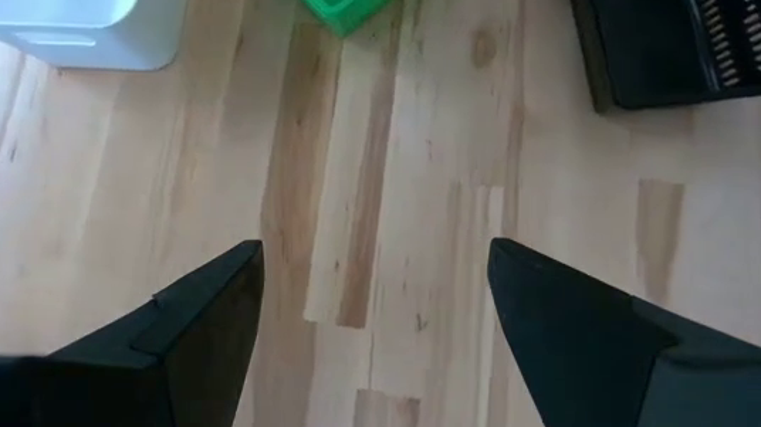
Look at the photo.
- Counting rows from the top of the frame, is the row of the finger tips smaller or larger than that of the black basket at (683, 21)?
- The row number is larger for the finger tips.
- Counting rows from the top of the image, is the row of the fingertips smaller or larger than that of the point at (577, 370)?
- The row number is smaller for the fingertips.
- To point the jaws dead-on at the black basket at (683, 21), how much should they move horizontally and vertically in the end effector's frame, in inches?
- It's 9.9in right and 2.1in up in the gripper's frame.
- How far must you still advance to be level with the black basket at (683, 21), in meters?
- Roughly 0.275m.
